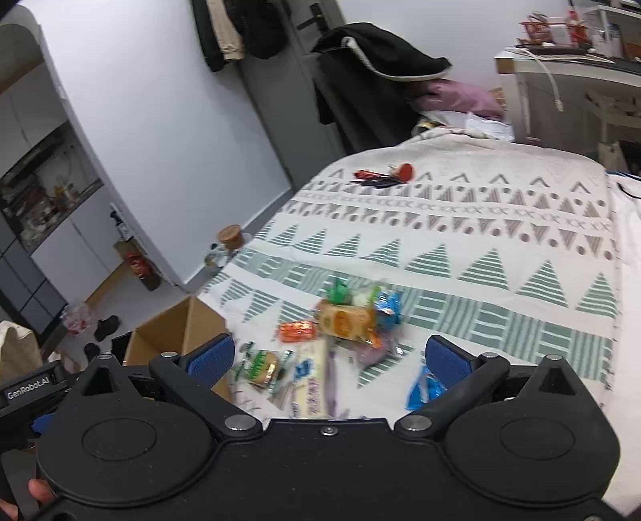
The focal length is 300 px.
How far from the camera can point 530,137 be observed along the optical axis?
0.584 meters

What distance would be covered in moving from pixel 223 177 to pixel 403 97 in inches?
41.17

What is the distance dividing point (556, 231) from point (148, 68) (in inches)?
64.96

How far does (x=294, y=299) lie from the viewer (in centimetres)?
47.2

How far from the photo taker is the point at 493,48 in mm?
684

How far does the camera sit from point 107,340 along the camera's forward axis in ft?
4.741

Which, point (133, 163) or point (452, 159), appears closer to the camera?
point (452, 159)

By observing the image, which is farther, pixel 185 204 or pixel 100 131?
pixel 185 204

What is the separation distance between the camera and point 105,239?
1.966 metres

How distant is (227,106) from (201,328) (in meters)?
1.461

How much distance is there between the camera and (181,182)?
133.5 cm

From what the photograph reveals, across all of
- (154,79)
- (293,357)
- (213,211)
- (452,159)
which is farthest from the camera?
(213,211)

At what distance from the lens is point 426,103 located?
75.6 centimetres

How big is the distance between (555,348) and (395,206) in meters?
0.387

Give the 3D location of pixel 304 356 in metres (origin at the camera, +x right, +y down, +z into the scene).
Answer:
(-0.029, 0.113, 0.351)

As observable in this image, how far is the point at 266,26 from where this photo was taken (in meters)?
1.014

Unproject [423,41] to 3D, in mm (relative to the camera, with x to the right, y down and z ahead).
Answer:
(340, -795, 818)

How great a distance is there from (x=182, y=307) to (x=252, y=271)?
7.39 inches

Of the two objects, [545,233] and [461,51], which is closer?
[545,233]

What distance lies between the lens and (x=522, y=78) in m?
0.428

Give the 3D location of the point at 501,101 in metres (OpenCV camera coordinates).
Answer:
(0.561, -0.526, 0.747)

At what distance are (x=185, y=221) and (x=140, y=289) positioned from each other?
782 mm

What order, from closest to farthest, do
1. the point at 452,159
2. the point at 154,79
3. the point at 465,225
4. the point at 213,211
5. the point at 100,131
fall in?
the point at 465,225
the point at 452,159
the point at 100,131
the point at 154,79
the point at 213,211
